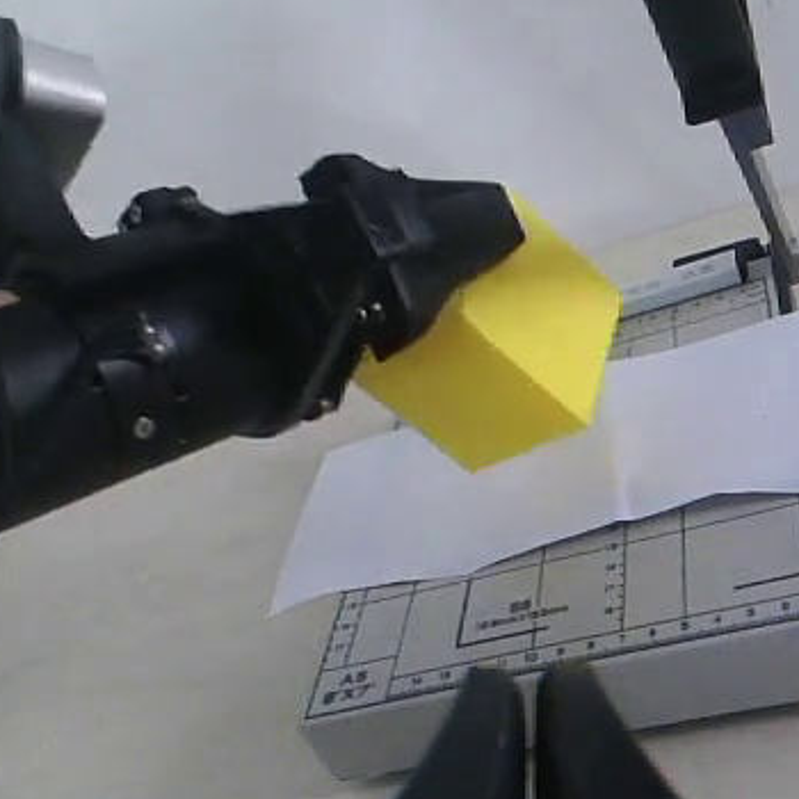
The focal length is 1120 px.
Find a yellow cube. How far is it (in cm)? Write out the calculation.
Position in the image: (503, 377)
Edges: (431, 439), (593, 265)
Apparent span = √((593 − 431)² + (439 − 265)²) = 238 px
Real span ≈ 8.1 cm
Distance from the camera = focal length × real span / apparent span = 1120 × 8.1 / 238 = 38.1 cm
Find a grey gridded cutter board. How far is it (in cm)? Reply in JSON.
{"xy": [701, 606], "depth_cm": 33.9}
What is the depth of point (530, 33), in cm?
58.0
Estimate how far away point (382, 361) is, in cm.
33.1
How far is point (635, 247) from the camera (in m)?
0.63
